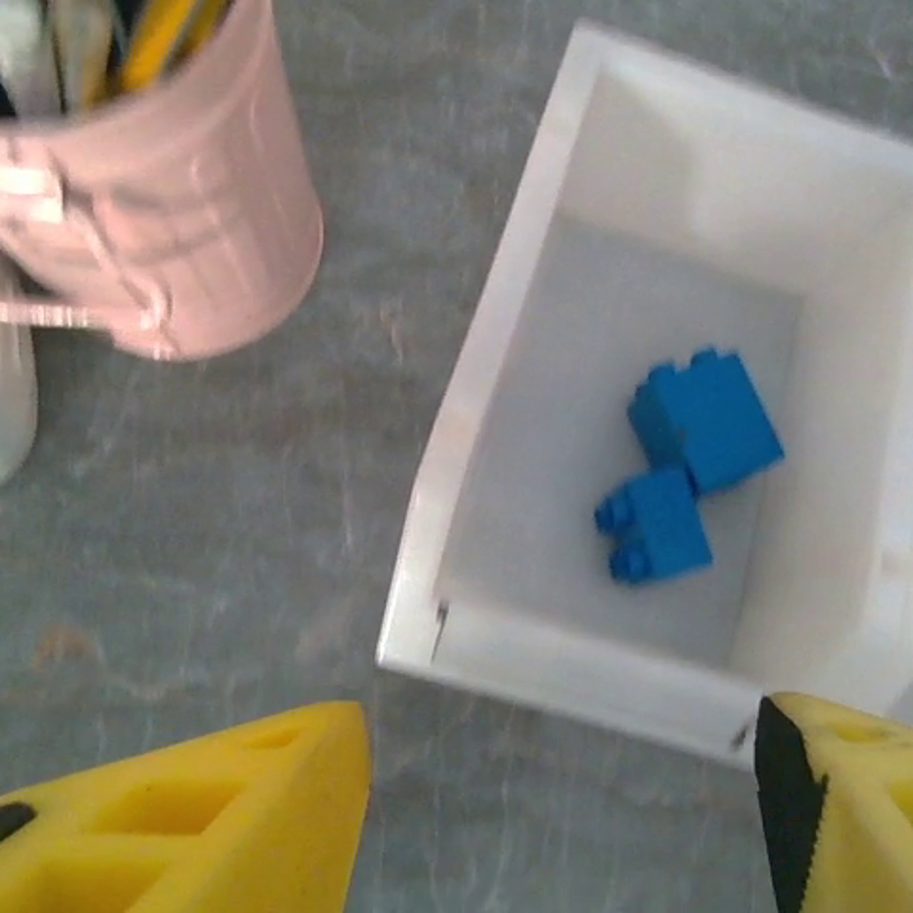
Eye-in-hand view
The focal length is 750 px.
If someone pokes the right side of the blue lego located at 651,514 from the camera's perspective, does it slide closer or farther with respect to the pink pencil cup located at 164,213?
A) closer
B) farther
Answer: A) closer
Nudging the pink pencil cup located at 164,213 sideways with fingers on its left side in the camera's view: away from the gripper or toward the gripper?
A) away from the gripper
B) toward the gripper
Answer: B) toward the gripper
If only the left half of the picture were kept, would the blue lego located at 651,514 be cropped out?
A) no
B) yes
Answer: B) yes
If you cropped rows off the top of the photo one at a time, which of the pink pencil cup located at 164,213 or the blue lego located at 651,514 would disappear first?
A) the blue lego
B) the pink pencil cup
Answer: B) the pink pencil cup
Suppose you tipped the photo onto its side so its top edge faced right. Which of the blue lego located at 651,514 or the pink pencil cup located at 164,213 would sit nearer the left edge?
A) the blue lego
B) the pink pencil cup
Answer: A) the blue lego
